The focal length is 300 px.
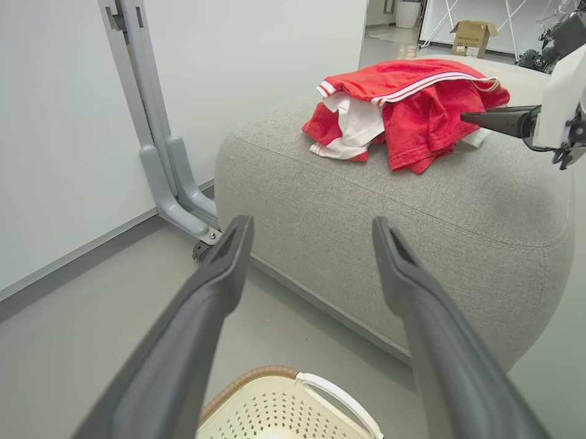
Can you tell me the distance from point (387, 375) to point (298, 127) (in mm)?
452

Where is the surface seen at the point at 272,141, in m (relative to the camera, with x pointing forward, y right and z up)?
(0.470, -0.031, 0.125)

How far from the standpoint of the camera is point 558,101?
0.758ft

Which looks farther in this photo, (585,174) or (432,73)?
(585,174)

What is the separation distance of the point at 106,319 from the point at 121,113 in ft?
1.345

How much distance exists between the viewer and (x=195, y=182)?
79.2cm

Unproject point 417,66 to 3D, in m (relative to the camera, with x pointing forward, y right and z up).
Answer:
(0.374, 0.164, 0.201)

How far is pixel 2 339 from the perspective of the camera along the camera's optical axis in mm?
552

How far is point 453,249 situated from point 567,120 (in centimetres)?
16.1

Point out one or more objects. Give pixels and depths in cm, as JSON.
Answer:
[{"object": "grey metal frame leg", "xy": [169, 152], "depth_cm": 71.0}, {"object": "seat", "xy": [401, 213], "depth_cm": 35.6}, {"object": "cardboard box", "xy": [471, 36], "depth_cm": 262.1}]

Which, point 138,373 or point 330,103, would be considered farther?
point 330,103

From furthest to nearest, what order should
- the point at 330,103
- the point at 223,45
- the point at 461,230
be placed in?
1. the point at 223,45
2. the point at 330,103
3. the point at 461,230

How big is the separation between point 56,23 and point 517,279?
74.2 centimetres

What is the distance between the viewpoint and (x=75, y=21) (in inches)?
18.69

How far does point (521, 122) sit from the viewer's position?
0.283 m

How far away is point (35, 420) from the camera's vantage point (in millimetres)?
455

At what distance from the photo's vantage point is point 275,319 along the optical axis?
600 mm

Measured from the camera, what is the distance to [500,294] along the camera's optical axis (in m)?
0.317
